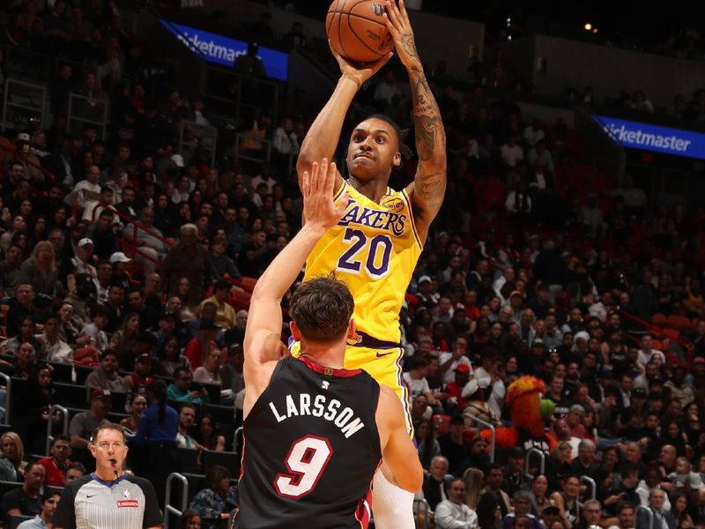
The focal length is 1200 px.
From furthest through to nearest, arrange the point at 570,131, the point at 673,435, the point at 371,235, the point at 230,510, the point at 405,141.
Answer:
the point at 570,131 > the point at 405,141 > the point at 673,435 > the point at 230,510 > the point at 371,235

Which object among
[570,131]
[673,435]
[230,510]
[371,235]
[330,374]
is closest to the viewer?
[330,374]

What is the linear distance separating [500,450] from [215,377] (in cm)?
371

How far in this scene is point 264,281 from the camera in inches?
177

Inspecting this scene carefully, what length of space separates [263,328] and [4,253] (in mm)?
10131

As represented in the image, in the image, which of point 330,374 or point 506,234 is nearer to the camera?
point 330,374

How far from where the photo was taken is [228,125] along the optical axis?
21.1m

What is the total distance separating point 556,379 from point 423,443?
137 inches

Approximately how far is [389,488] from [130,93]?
14.6 m

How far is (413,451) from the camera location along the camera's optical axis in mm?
4438

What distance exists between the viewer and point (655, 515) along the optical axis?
46.8ft

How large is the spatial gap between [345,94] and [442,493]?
770cm

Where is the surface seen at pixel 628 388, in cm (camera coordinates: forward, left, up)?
(1742, -400, -179)

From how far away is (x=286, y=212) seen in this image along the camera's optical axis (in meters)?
18.7

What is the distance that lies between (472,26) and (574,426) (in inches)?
559

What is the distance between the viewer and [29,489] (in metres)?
10.3

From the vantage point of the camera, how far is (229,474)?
39.0 ft

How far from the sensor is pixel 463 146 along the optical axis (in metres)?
23.3

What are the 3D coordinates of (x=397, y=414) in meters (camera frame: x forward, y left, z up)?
(4.36, -0.16, -0.54)

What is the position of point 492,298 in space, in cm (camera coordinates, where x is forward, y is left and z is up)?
(1817, -211, -51)

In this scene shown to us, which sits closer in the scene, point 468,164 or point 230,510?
point 230,510

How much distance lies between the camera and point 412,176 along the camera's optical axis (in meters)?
21.9

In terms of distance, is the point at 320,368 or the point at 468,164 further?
the point at 468,164
